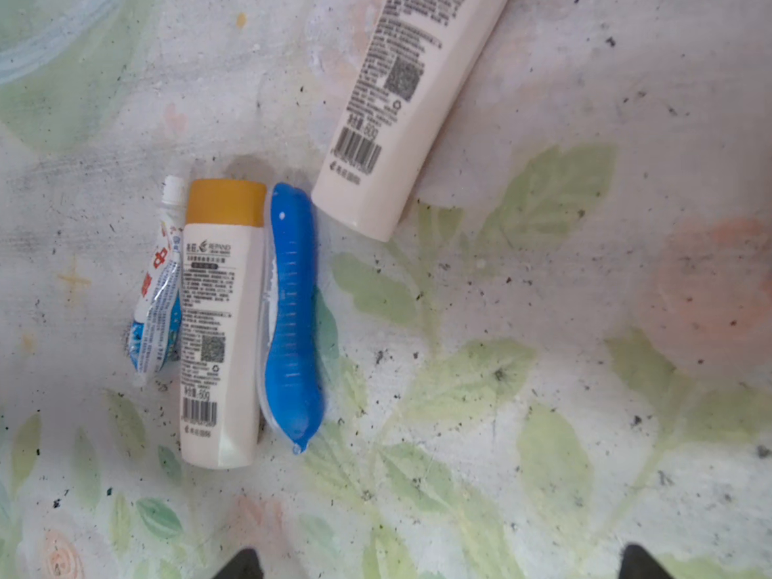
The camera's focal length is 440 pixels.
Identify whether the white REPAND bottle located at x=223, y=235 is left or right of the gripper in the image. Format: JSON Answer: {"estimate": "left"}
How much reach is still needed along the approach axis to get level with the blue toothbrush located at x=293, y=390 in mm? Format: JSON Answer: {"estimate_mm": 93}
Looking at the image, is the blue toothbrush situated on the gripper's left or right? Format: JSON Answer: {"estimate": "left"}
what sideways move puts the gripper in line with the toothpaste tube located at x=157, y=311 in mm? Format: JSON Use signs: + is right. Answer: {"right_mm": -141}
